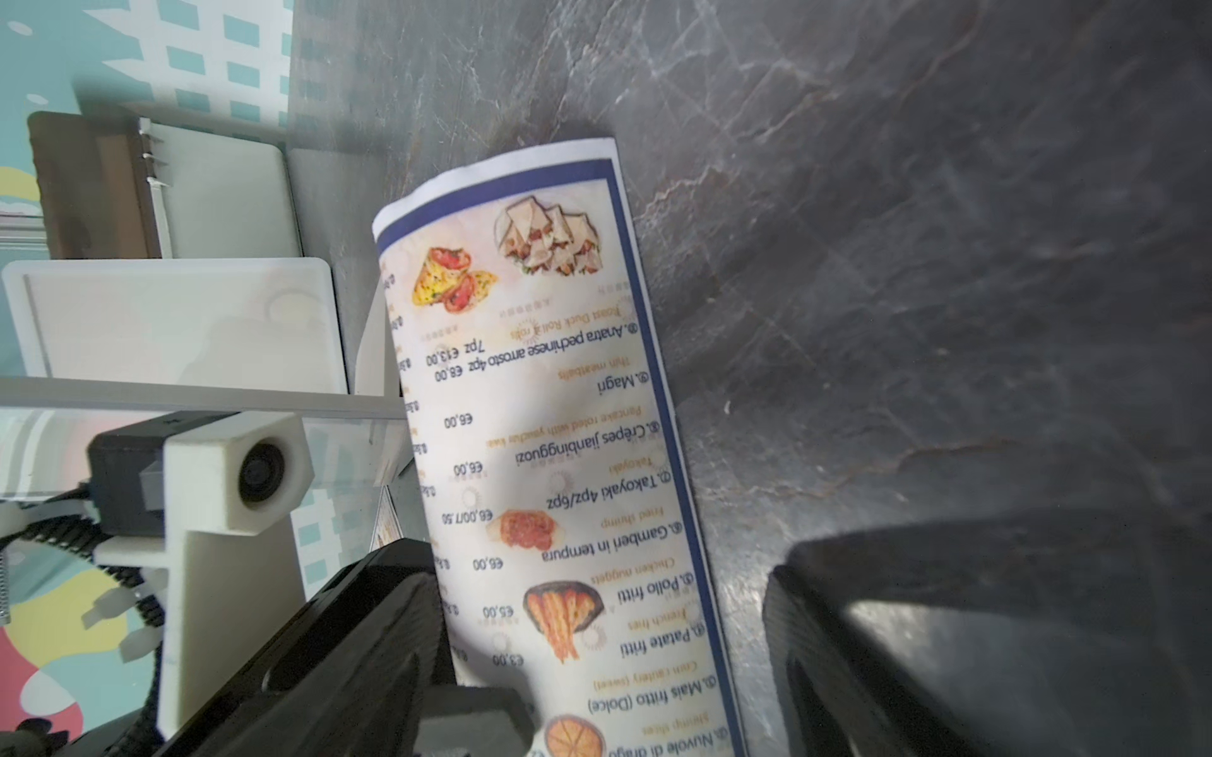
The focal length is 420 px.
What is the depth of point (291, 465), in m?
0.15
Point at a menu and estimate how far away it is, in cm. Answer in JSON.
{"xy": [578, 603], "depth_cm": 11.0}
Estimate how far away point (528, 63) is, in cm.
14.4
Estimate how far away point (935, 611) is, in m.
0.07
